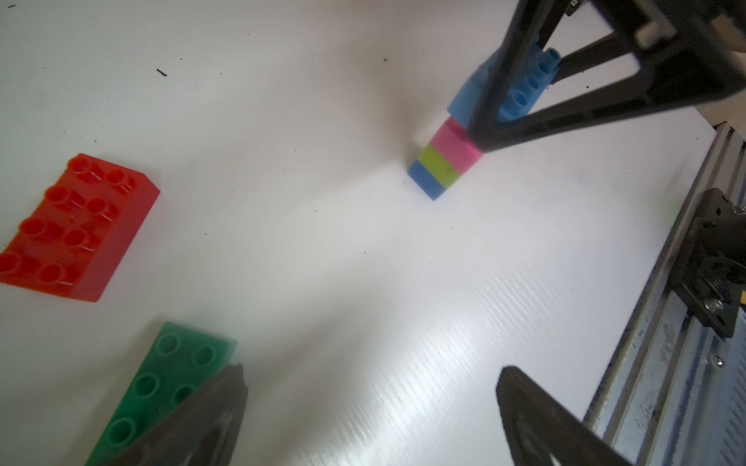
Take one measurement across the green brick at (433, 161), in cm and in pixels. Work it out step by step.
Physical size ≈ 3.0 cm
Endpoints: (423, 150), (454, 183)
Apparent size = sqrt((454 - 423)^2 + (183 - 150)^2) = 45 px
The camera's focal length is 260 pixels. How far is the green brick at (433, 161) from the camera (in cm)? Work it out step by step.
Distance from the camera = focal length * physical size / apparent size = 260 * 3.0 / 45 = 17.3 cm
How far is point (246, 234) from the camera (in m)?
0.16
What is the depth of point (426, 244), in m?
0.20
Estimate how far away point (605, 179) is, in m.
0.29
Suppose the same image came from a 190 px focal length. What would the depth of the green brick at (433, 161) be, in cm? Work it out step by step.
Distance from the camera = focal length * physical size / apparent size = 190 * 3.0 / 45 = 12.7 cm
